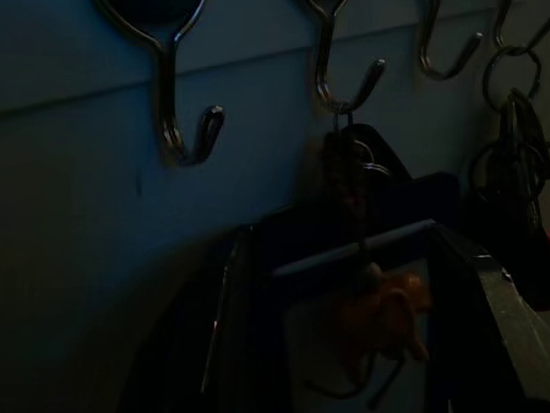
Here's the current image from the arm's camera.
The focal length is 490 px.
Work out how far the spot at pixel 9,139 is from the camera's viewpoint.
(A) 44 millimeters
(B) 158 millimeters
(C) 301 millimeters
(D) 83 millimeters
D
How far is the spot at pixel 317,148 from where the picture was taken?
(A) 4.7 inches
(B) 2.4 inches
A
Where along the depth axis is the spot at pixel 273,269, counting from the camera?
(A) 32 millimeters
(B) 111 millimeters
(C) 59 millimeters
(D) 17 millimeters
B
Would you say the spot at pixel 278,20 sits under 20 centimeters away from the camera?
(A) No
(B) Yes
B
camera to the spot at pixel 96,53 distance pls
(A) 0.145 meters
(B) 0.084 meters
B
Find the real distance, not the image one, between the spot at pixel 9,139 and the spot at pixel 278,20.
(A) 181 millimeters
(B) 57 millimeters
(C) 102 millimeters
B
